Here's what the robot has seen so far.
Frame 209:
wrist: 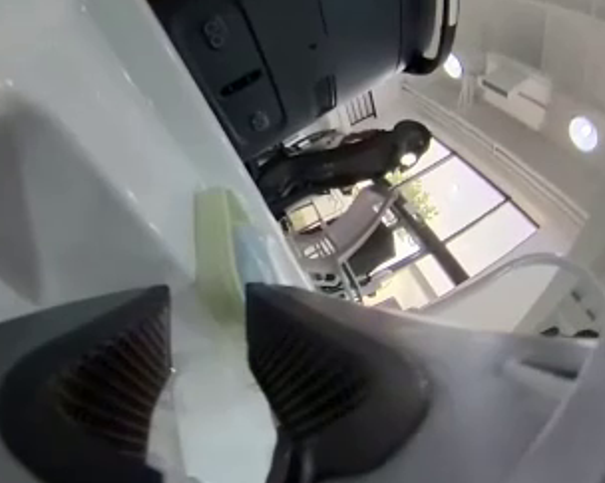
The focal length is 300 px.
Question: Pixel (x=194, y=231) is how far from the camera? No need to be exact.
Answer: ~15 cm

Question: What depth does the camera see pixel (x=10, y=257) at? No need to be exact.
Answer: ~7 cm

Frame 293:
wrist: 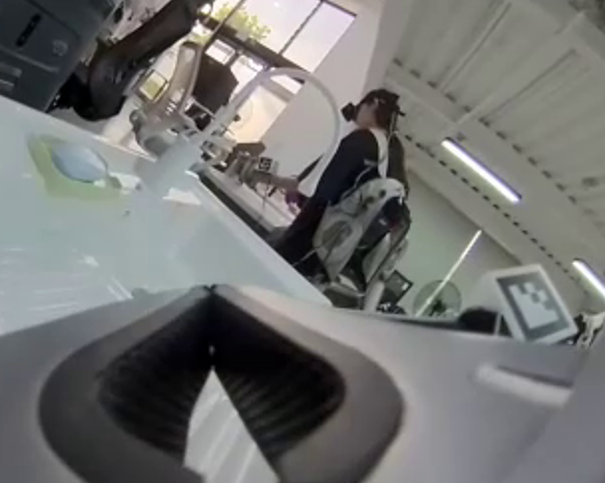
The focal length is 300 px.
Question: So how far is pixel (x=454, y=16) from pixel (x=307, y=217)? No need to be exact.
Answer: ~230 cm

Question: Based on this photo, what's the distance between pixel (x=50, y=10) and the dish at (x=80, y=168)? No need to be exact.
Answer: ~46 cm

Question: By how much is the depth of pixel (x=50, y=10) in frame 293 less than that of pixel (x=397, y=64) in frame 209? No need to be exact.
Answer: 31 cm

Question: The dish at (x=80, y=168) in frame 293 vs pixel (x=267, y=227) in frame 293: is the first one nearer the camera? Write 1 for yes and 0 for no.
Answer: 1

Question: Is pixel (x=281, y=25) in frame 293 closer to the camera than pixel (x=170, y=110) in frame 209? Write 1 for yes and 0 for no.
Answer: 0

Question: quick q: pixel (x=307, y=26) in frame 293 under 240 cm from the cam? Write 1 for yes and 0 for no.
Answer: 0

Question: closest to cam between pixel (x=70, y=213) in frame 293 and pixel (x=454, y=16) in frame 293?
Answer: Pixel (x=70, y=213) in frame 293

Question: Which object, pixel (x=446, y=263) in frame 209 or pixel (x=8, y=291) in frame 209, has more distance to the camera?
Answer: Pixel (x=446, y=263) in frame 209

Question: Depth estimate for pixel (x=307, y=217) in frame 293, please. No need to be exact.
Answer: ~113 cm

